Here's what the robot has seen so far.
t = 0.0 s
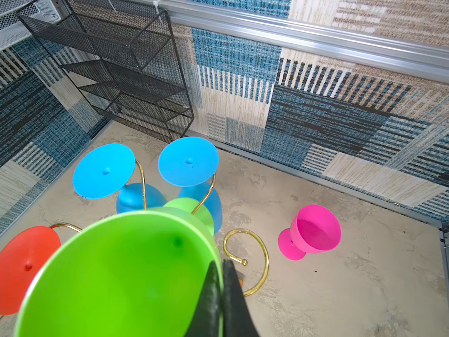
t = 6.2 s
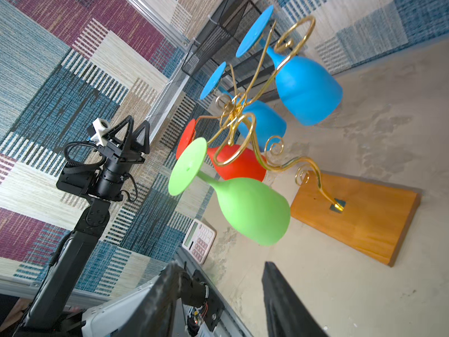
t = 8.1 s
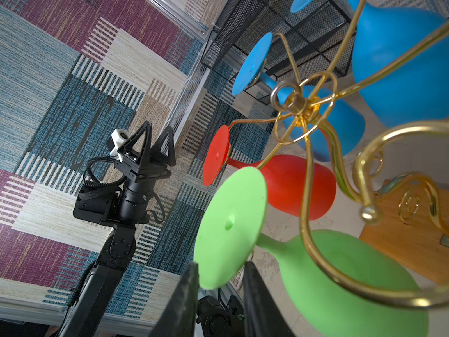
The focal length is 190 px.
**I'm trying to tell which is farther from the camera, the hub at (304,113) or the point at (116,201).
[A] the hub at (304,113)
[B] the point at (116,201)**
[B] the point at (116,201)

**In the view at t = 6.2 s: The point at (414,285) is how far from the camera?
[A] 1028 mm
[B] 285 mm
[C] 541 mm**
[B] 285 mm

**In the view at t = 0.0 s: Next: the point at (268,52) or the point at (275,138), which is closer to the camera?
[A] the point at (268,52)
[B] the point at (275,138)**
[A] the point at (268,52)

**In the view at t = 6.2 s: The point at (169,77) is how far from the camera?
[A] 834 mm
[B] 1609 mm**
[A] 834 mm

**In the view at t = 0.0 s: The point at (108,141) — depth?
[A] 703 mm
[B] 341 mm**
[A] 703 mm

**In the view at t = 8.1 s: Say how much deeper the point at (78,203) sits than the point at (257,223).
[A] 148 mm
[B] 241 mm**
[B] 241 mm

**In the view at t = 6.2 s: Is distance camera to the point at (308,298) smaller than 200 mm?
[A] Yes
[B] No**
[B] No

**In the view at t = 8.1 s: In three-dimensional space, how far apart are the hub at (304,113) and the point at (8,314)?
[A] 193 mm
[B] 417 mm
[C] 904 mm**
[C] 904 mm

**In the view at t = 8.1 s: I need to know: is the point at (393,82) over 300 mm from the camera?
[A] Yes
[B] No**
[B] No

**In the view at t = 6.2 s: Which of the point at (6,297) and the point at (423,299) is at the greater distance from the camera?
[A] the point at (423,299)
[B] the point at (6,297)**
[B] the point at (6,297)

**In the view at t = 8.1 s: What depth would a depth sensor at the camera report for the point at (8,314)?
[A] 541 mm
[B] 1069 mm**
[A] 541 mm

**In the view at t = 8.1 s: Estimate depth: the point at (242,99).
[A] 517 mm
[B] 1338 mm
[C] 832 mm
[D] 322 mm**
[C] 832 mm

